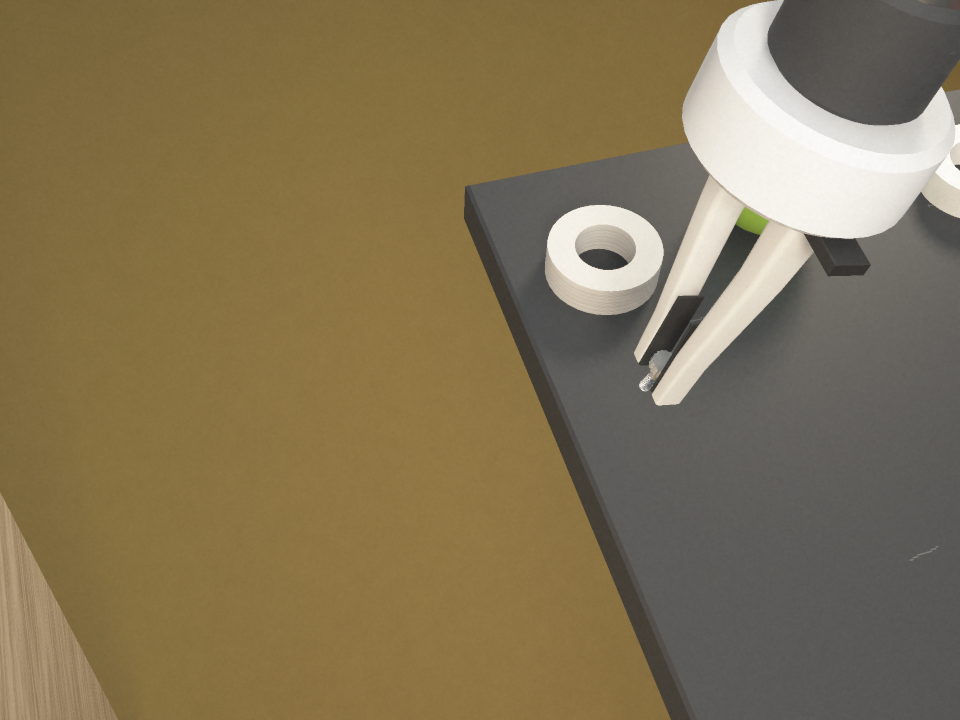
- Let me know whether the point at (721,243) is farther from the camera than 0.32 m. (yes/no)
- yes
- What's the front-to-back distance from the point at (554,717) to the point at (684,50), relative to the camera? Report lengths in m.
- 0.700 m
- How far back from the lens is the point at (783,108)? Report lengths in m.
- 0.379 m
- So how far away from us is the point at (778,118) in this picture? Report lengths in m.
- 0.379 m
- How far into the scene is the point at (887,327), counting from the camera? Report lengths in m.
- 0.648 m
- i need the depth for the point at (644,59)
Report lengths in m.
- 2.054 m
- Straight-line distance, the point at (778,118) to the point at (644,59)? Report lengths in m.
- 1.737 m
